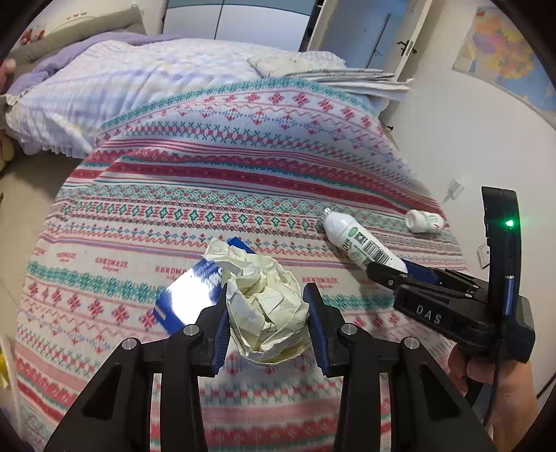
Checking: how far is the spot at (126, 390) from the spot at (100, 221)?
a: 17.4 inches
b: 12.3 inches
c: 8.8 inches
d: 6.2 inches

c

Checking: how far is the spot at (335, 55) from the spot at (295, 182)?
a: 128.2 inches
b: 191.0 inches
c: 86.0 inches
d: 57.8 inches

d

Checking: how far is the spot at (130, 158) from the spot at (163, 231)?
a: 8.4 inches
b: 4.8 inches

b

